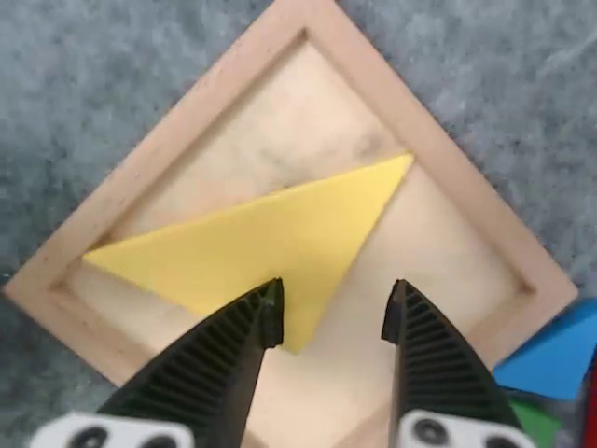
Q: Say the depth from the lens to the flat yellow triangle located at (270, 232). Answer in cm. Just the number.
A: 12.2
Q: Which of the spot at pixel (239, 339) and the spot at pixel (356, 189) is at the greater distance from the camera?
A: spot at pixel (356, 189)
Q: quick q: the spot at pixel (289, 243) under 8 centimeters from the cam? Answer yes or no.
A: No
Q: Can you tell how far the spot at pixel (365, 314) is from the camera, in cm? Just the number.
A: 13.2
